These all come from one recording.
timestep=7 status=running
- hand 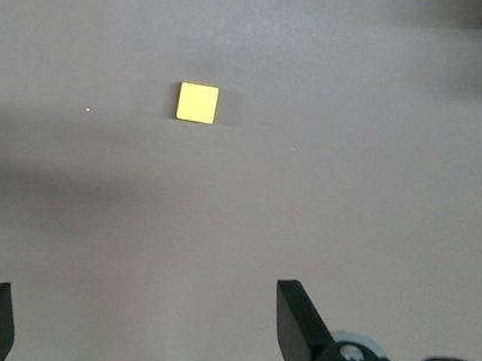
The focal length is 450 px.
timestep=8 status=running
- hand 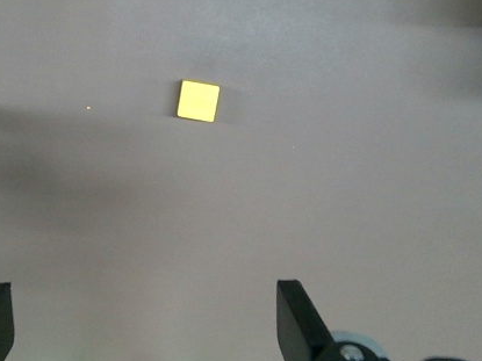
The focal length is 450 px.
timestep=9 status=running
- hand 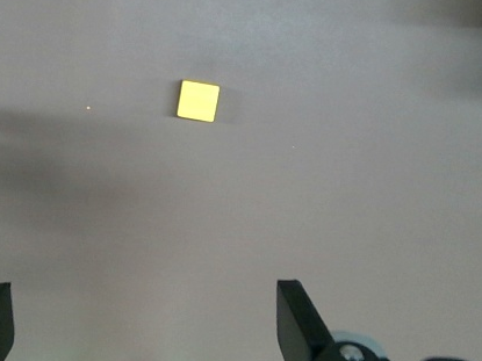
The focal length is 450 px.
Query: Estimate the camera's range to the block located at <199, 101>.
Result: around 23.7 inches
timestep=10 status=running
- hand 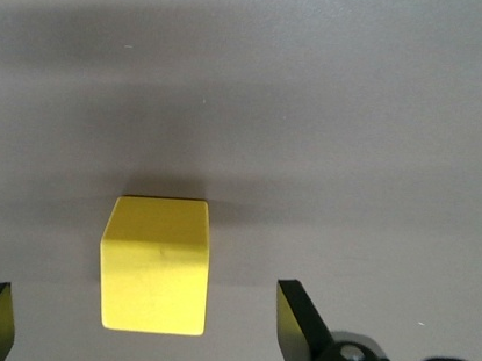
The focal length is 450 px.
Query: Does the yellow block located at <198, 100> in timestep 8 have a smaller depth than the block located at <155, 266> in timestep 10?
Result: no
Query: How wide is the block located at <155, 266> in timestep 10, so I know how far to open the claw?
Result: around 1.9 inches
